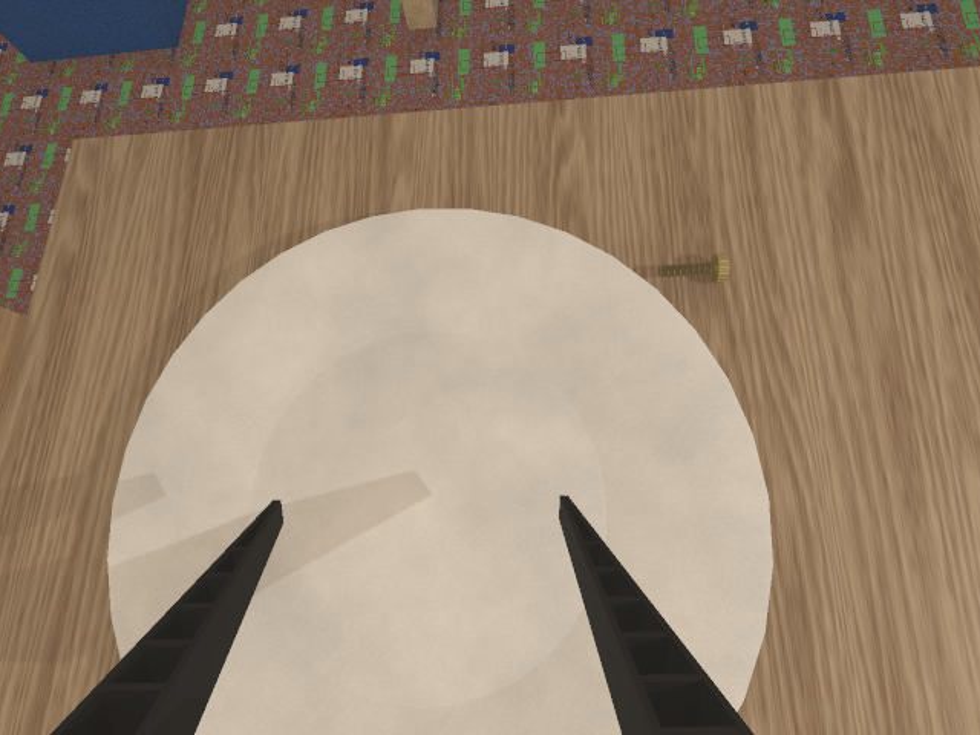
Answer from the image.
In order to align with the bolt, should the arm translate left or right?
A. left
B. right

B. right

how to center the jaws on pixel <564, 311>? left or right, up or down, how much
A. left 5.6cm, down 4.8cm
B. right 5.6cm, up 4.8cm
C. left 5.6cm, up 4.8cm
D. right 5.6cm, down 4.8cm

B. right 5.6cm, up 4.8cm

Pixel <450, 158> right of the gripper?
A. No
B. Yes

B. Yes

